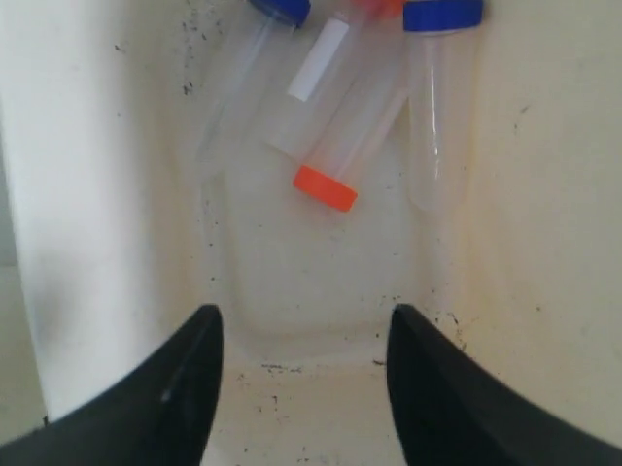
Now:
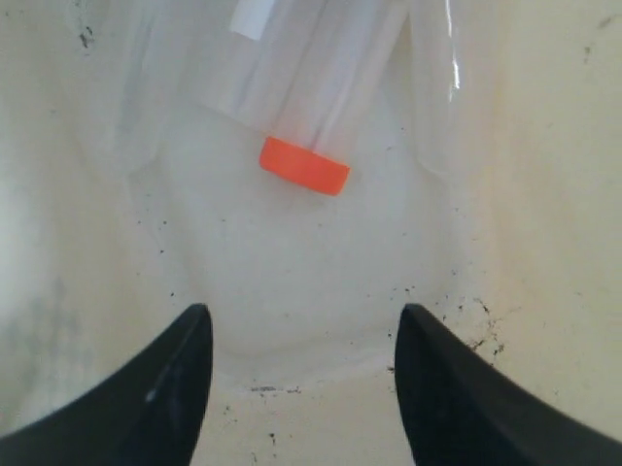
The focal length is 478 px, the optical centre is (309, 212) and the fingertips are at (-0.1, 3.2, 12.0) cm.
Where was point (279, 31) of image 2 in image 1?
[320, 97]
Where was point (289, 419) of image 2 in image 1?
[290, 392]
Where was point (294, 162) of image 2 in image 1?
[319, 184]
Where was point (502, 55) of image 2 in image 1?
[471, 125]
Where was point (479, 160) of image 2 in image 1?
[455, 202]
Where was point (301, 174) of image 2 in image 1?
[322, 193]
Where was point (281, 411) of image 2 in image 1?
[284, 384]
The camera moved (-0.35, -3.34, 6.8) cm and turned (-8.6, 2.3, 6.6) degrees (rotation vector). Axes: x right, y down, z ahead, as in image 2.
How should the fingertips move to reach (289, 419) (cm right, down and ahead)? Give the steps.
Same point in image 1: (290, 392)
Lens distortion: small
With the camera's turn undone = (290, 392) rotated by (8.6, -2.3, -6.6) degrees = (288, 316)
Disparity in y = 316 - 419 = -103 px
Pixels from centre = 316 - 212 = 104 px
Depth = (focal length × move down - pixels from centre × move ahead) / disparity = (478 × (-3.34) - 104 × 6.8) / (-103) = (-1596.52 - 707.2) / (-103) = -2303.72 / (-103) = 22.4 cm
Right of the camera = (x - centre x) × depth / focal length = (289 - 309) × 22.4 / 478 = -0.9 cm
Down from the camera = (y - centre y) × depth / focal length = (419 - 212) × 22.4 / 478 = 9.7 cm
Offset = (right, down, depth) - fingertips = (-0.9, 9.7, 22.4) - (-0.1, 3.2, 12.0) = (-0.8, 6.5, 10.4) cm
Between the fingers? no
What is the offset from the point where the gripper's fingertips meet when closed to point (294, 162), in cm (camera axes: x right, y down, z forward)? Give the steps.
Same point in image 1: (319, 184)
Lens distortion: small
With the camera's turn undone = (319, 184) rotated by (8.6, -2.3, -6.6) degrees = (292, 111)
Disparity in y = 111 - 162 = -51 px
Pixels from centre = 111 - 212 = -101 px
Depth = (focal length × move down - pixels from centre × move ahead) / disparity = (478 × (-3.34) - (-101) × 6.8) / (-51) = (-1596.52 - (-686.8)) / (-51) = -909.72 / (-51) = 17.8 cm
Right of the camera = (x - centre x) × depth / focal length = (294 - 309) × 17.8 / 478 = -0.6 cm
Down from the camera = (y - centre y) × depth / focal length = (162 - 212) × 17.8 / 478 = -1.9 cm
Offset = (right, down, depth) - fingertips = (-0.6, -1.9, 17.8) - (-0.1, 3.2, 12.0) = (-0.5, -5.1, 5.8) cm
Between the fingers? no
